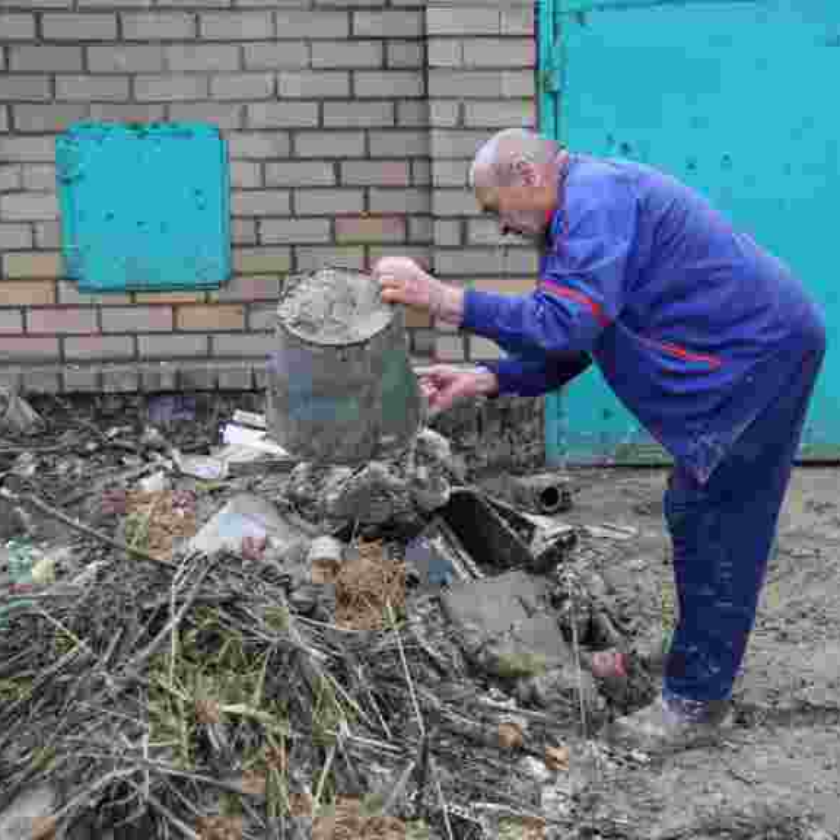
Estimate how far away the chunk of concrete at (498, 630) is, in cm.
389.1
